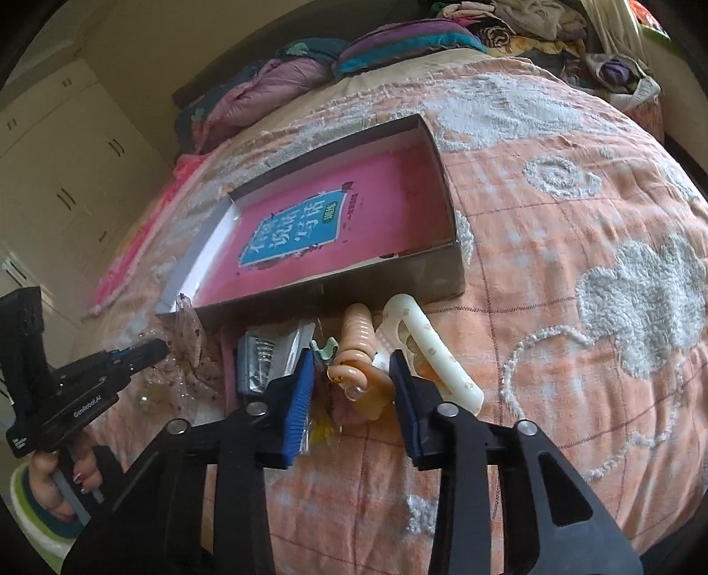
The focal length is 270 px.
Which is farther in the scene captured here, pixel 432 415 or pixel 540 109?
pixel 540 109

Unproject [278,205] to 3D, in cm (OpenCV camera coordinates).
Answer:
(-9.6, -10.9, 33.3)

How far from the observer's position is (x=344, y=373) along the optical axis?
0.350 ft

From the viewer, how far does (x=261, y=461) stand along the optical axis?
0.061 metres

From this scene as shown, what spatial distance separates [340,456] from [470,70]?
0.705 metres

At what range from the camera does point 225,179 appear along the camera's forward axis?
21.51 inches

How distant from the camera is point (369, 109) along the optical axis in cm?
45.8

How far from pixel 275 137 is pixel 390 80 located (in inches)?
14.46

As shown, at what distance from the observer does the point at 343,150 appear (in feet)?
1.006

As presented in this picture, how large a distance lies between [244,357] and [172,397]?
92 millimetres

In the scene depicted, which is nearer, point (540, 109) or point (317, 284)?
point (317, 284)

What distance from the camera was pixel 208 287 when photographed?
0.291 m

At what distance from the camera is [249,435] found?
0.211 ft

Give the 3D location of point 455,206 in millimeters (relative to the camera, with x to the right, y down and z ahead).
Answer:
(82, -67, 199)

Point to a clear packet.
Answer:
(270, 354)

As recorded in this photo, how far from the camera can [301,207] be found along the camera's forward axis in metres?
0.294

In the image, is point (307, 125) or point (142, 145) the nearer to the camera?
point (307, 125)

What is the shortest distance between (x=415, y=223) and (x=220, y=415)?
8.60 inches
